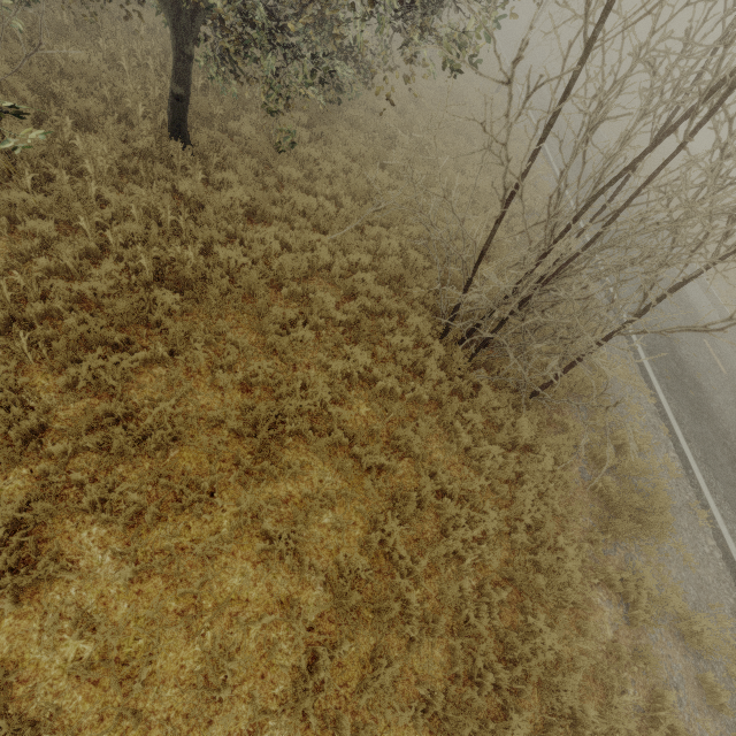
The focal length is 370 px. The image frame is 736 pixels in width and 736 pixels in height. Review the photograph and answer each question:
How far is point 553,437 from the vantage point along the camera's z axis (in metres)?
7.52

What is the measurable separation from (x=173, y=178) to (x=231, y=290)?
3178mm

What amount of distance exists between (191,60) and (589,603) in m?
12.4

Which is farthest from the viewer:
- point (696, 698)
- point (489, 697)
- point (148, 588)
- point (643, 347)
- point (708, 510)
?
point (643, 347)

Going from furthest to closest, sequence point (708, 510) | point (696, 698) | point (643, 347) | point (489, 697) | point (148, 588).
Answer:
point (643, 347)
point (708, 510)
point (696, 698)
point (489, 697)
point (148, 588)

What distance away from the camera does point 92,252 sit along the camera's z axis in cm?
641

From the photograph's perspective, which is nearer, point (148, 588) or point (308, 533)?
point (148, 588)

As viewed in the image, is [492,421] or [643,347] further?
[643,347]

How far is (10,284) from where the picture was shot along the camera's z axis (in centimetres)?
543

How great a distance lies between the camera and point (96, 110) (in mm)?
7855

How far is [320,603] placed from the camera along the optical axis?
16.1 ft

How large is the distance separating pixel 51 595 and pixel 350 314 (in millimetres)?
6051

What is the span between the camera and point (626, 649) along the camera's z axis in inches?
224

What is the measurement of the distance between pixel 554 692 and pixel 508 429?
4.05 m

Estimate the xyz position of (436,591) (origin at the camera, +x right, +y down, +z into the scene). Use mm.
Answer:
(1025, 3350, 5512)

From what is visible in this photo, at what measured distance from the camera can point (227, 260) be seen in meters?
7.10

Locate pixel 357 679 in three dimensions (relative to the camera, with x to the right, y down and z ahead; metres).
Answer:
(-0.14, 3.89, 4.60)

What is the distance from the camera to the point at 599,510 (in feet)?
22.8

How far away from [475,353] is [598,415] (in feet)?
11.2

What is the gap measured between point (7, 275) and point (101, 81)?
6.34m

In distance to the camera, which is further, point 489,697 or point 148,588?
point 489,697

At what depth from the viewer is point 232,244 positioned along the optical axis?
7.89 metres

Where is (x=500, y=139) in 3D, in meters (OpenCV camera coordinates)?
(6.23, -10.71, 17.27)
